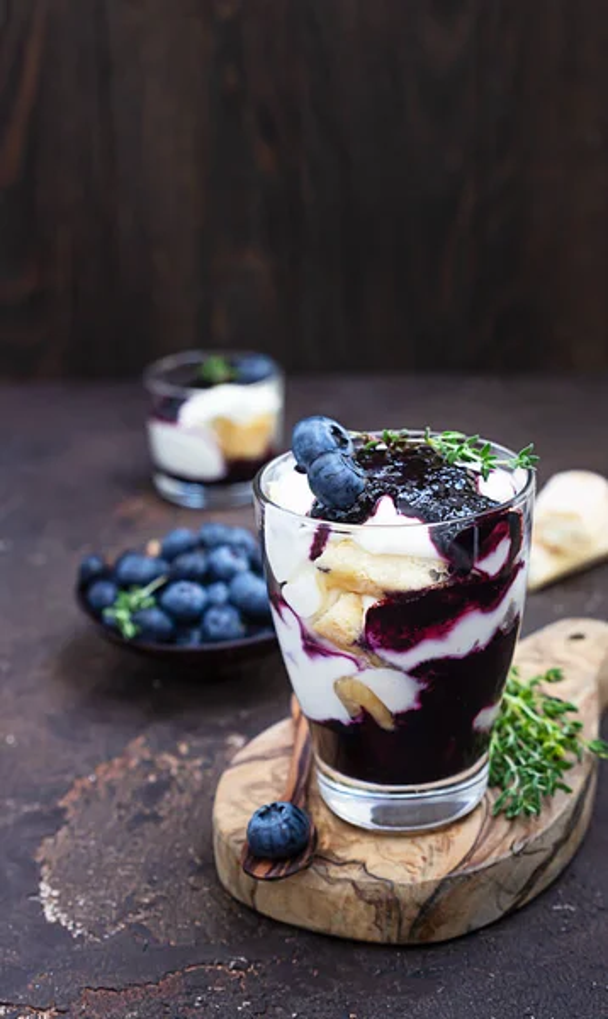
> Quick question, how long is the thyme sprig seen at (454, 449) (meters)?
close to 0.048 m
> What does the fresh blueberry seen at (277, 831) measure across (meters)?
The fresh blueberry seen at (277, 831): about 0.015 m.
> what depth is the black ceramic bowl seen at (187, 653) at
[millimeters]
Somewhere near 634 mm.
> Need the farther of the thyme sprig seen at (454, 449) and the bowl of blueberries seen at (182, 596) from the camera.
That's the bowl of blueberries.
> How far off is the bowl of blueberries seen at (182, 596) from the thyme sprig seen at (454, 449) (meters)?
The distance is about 0.149 m.
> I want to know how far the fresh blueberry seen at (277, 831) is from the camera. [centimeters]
About 52.2 cm.
